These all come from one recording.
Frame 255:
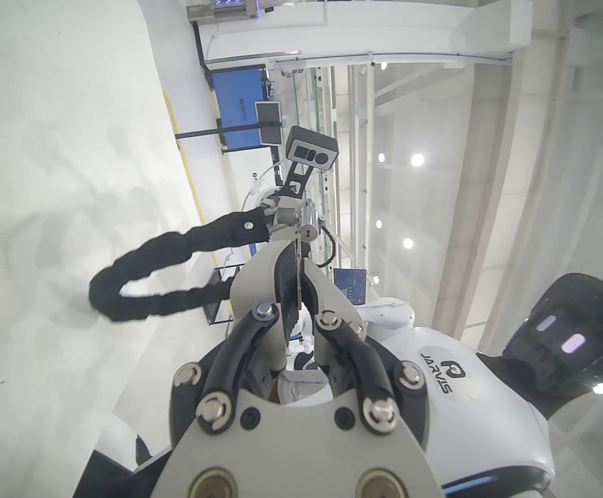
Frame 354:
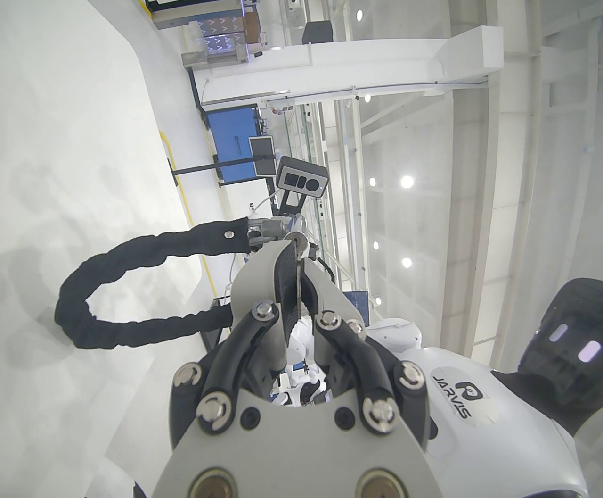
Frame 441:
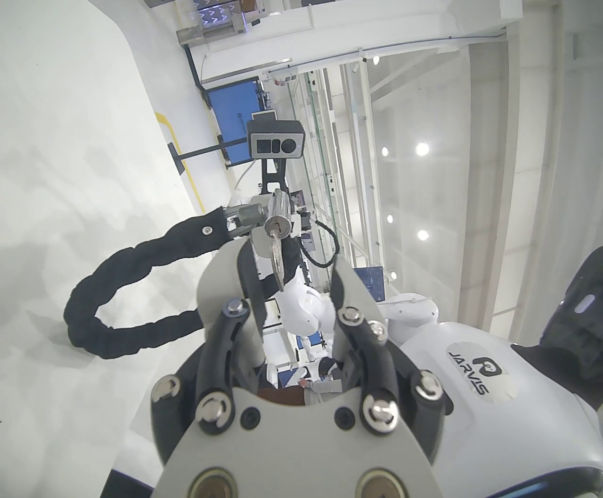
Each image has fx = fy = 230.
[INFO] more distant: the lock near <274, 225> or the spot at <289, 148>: the spot at <289, 148>
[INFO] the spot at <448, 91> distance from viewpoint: 3.27 m
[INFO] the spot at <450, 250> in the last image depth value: 3.99 m
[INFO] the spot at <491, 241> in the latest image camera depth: 3.64 m
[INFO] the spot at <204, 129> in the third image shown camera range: 3.37 m
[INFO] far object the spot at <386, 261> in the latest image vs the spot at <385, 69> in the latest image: the spot at <386, 261> in the latest image
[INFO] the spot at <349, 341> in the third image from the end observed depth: 0.08 m
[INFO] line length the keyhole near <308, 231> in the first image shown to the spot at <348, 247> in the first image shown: 5.63 m
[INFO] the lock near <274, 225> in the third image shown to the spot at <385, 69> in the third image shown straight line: 5.28 m
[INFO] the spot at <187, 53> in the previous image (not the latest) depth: 3.04 m
